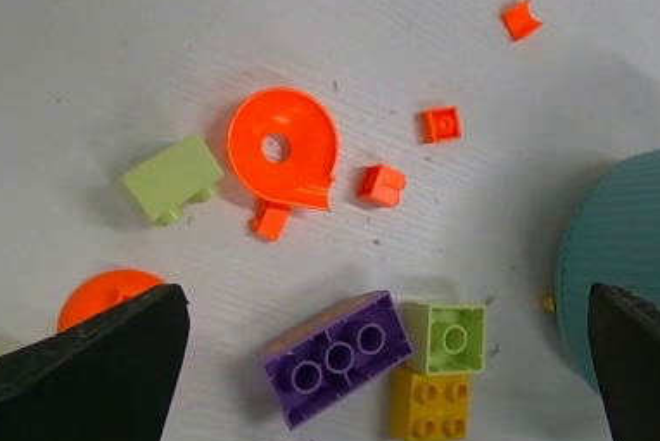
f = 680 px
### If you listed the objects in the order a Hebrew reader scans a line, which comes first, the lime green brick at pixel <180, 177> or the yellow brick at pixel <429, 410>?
The yellow brick.

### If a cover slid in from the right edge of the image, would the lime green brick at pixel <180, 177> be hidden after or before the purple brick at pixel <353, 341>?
After.

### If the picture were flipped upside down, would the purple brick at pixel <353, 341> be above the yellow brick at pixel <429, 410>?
No.

